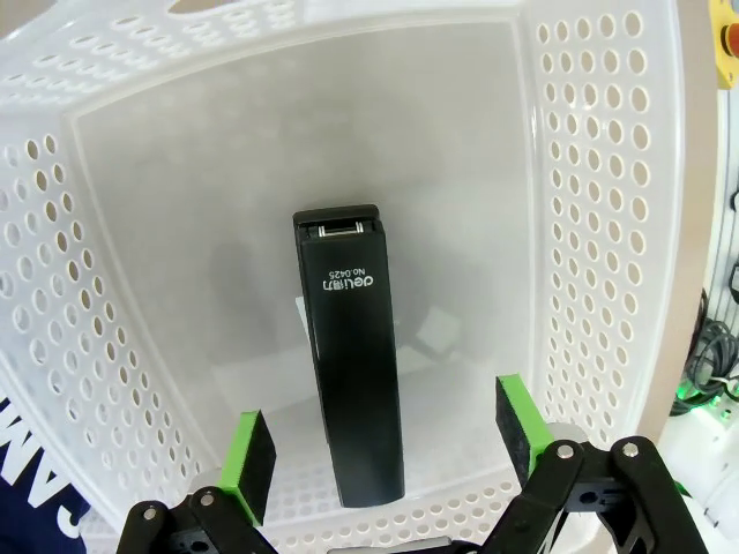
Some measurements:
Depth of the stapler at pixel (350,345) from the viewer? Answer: The depth of the stapler at pixel (350,345) is 13.6 centimetres.
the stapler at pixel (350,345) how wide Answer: The physical width of the stapler at pixel (350,345) comes out to 2.8 centimetres.
